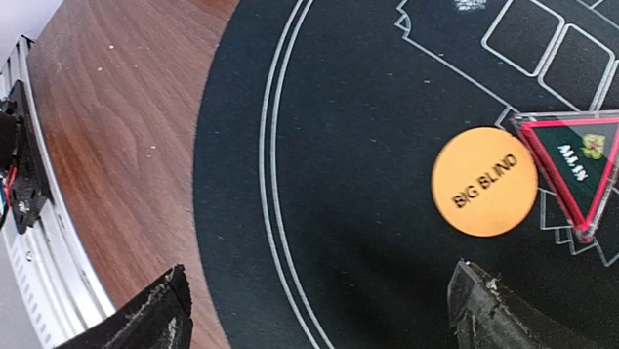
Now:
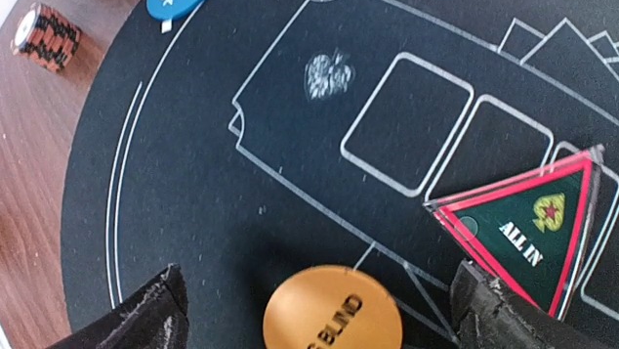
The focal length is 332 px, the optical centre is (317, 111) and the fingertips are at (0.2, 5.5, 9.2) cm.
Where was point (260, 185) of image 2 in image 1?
[425, 64]
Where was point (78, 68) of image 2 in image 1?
out of view
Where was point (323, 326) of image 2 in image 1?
[482, 173]
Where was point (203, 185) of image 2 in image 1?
[375, 64]
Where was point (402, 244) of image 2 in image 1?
[528, 108]
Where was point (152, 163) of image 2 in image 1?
[323, 50]
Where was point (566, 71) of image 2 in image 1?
out of view
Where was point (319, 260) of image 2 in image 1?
[473, 118]
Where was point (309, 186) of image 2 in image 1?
[463, 66]
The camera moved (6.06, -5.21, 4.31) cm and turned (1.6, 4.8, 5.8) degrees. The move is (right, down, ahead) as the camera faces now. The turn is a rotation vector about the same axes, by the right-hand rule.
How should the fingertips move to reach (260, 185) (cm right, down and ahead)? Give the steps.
Match in image 1: (425, 64)
Lens distortion: small
Without the rotation = (425, 64) rotated by (-1.6, -4.8, -5.8) degrees = (390, 65)
Disparity in x = 390 - 260 = 130 px
Pixels from centre = 390 - 317 = 73 px
Depth = (focal length * move right - pixels from centre * move ahead) / disparity = (332 * 6.06 - 73 * 4.31) / 130 = (2011.92 - 314.63) / 130 = 1697.29 / 130 = 13.1 cm
Right of the camera = (x - centre x) * depth / focal length = (260 - 317) * 13.1 / 332 = -2.2 cm
Down from the camera = (y - centre y) * depth / focal length = (185 - 111) * 13.1 / 332 = 2.9 cm
From the fingertips = (right, down, depth) - fingertips = (-2.2, 2.9, 13.1) - (0.2, 5.5, 9.2) = (-2.4, -2.6, 3.9) cm
Between the fingers? no
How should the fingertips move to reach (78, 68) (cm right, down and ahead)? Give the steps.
Match in image 1: out of view, so can't triangulate
Depth: about 18.4 cm
Right of the camera: about -16.2 cm
Down from the camera: about -2.9 cm
From the fingertips = (right, down, depth) - fingertips = (-16.2, -2.9, 18.4) - (0.2, 5.5, 9.2) = (-16.4, -8.4, 9.2) cm
Between the fingers? no
